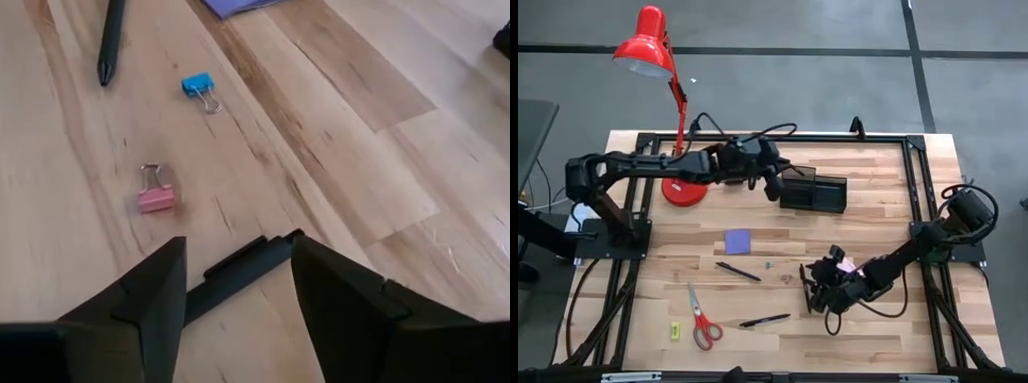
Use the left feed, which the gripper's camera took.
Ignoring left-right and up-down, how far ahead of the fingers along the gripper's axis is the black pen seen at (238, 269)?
1.6 centimetres
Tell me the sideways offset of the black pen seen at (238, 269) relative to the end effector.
0.1 centimetres left
